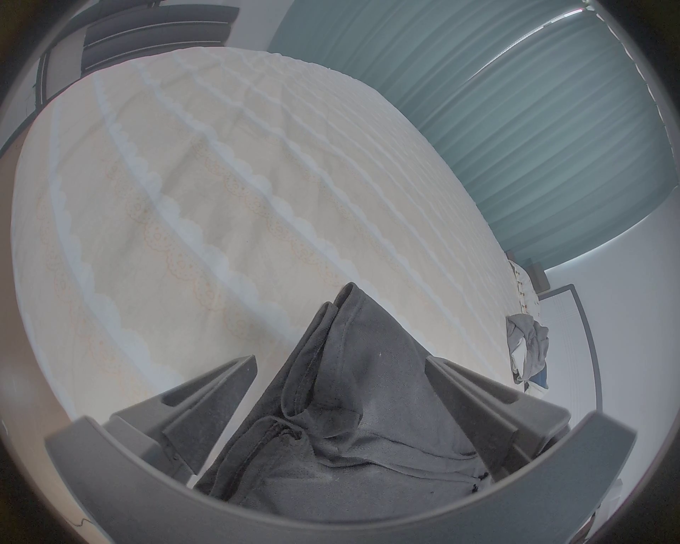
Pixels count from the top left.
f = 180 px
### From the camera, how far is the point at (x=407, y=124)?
about 73.5 cm

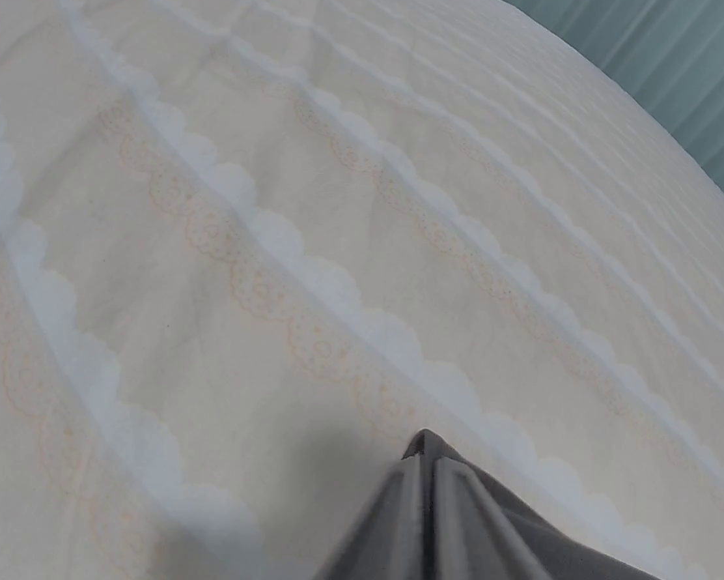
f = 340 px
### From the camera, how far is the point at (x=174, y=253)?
about 11.4 cm

